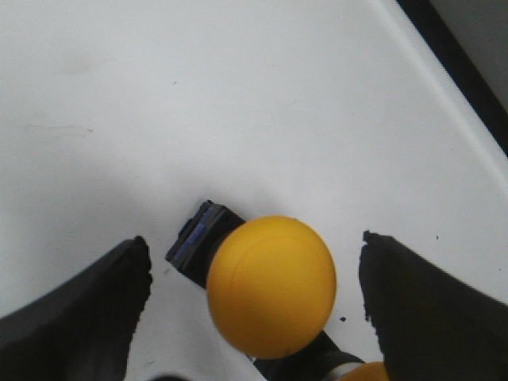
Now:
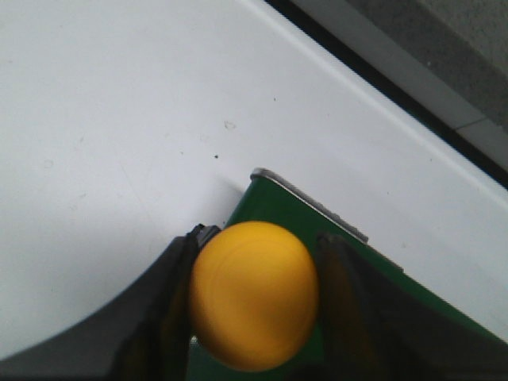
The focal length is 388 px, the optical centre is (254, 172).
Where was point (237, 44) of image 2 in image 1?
[407, 152]
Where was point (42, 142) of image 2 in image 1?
hidden
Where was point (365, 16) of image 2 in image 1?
out of view
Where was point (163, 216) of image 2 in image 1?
out of view
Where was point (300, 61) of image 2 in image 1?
[480, 188]
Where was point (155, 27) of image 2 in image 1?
[308, 112]
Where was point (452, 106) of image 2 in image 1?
out of view
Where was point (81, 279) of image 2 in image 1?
out of view
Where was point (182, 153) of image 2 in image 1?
hidden
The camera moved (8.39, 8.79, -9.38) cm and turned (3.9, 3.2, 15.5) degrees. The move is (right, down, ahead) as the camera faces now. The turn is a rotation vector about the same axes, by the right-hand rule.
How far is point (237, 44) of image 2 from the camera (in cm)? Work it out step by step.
In image 1: (407, 152)
Lens distortion: small
With the camera's turn undone = (407, 152) rotated by (-3.9, -3.2, -15.5) degrees = (375, 142)
Disparity in x = 375 - 237 = 138 px
Pixels from centre = 375 - 254 = 121 px
Depth = (focal length * move right - pixels from centre * move ahead) / disparity = (388 * 8.39 - 121 * (-9.38)) / 138 = (3255.32 - (-1134.98)) / 138 = 4390.3 / 138 = 31.8 cm
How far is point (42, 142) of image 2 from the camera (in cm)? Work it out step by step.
In image 1: hidden, so can't triangulate
Depth ~ 25.2 cm
